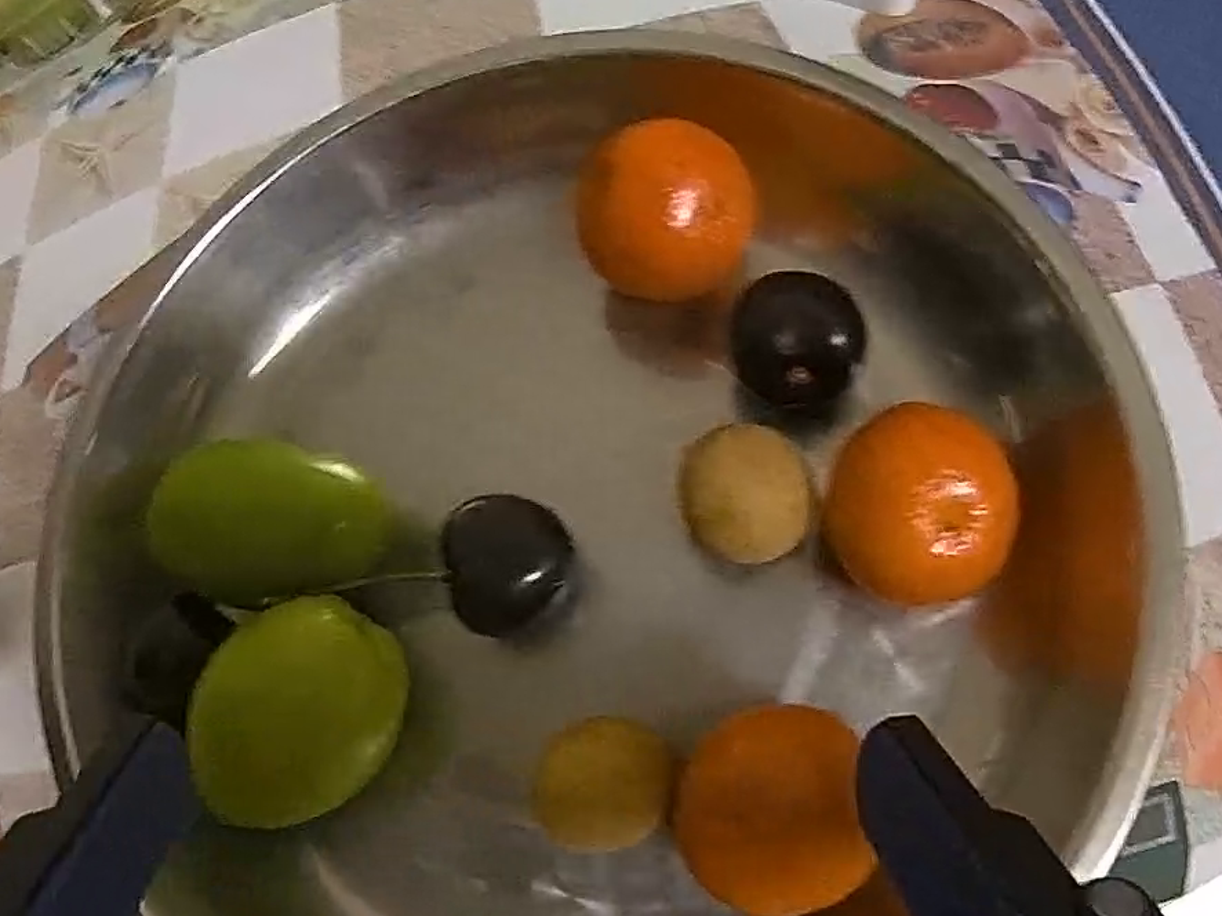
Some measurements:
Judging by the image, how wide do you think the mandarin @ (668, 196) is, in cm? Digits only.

3.7

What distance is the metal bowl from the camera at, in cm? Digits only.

20.5

